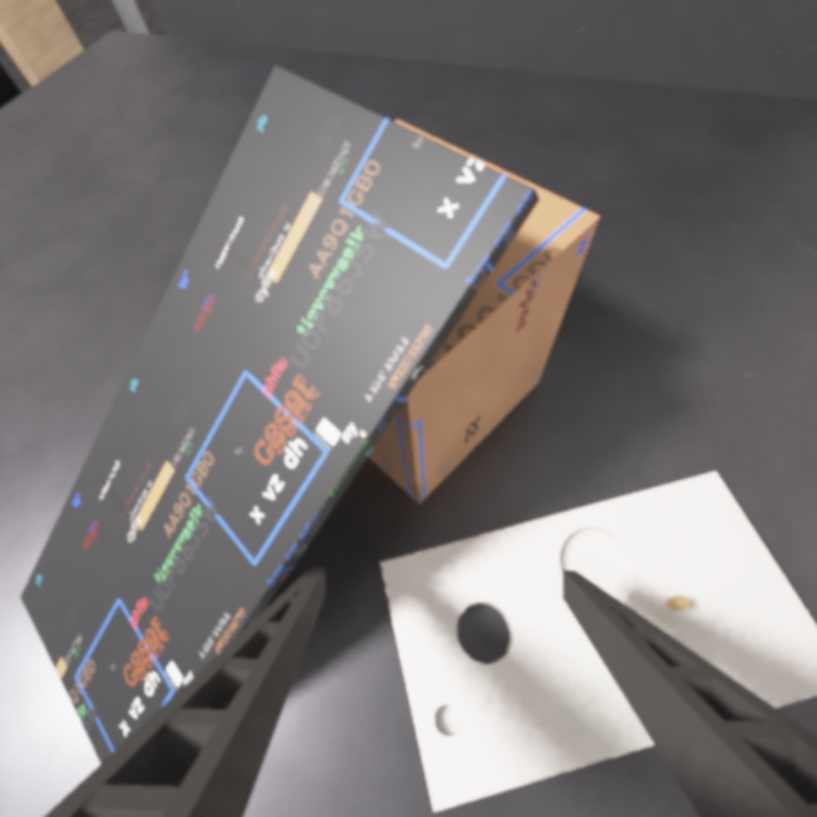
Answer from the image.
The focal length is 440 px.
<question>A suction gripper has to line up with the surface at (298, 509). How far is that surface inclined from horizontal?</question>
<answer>34 deg</answer>
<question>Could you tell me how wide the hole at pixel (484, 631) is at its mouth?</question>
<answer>2.2 centimeters</answer>
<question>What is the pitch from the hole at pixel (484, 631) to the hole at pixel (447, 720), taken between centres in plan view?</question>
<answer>3.3 centimeters</answer>
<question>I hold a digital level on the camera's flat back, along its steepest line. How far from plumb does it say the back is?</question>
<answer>61 deg</answer>
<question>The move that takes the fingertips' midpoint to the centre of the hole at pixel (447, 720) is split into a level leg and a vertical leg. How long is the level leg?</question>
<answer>4.1 centimeters</answer>
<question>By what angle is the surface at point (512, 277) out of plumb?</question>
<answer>89 deg</answer>
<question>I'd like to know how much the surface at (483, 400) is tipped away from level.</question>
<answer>90 deg</answer>
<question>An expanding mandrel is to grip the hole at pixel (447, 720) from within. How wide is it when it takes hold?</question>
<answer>1.0 centimeters</answer>
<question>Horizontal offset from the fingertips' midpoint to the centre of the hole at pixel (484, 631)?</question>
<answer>2.0 centimeters</answer>
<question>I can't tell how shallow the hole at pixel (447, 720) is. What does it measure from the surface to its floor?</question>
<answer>0.6 centimeters</answer>
